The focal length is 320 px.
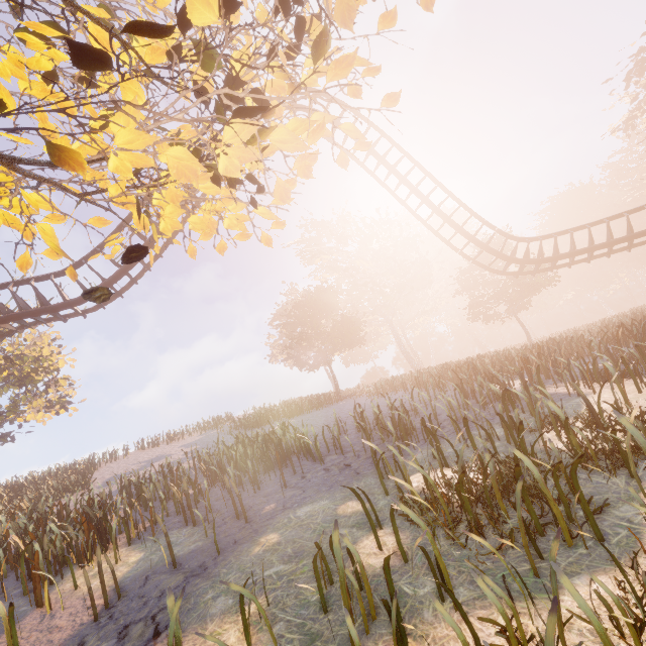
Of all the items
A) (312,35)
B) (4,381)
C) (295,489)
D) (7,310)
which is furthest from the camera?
(4,381)

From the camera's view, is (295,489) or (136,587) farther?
(295,489)

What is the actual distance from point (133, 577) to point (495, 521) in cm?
633

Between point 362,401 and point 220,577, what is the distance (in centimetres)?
1878

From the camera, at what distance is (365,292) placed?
40.6m

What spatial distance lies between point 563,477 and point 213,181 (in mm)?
6611

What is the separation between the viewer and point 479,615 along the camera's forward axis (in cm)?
296

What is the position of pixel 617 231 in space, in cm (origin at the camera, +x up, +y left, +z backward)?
(1720, -5540, -6081)

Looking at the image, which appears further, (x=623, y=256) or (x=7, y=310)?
(x=623, y=256)

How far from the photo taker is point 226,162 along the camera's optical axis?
4398mm

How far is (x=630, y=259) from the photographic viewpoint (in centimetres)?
5678

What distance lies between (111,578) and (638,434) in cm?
878

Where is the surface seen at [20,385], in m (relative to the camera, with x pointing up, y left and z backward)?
(-3.40, 16.57, -17.70)

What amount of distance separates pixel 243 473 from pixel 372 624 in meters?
8.27

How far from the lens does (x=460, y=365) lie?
16.9 metres

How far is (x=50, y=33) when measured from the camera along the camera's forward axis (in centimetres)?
407

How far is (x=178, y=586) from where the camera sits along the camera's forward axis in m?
5.11

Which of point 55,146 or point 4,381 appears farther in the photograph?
point 4,381

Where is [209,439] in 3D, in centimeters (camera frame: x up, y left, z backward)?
(-958, 933, -2655)

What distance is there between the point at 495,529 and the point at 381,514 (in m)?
1.85

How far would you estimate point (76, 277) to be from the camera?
5.37m

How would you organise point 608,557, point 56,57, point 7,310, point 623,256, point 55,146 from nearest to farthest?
point 608,557
point 55,146
point 56,57
point 7,310
point 623,256

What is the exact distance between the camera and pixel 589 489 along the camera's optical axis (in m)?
4.31
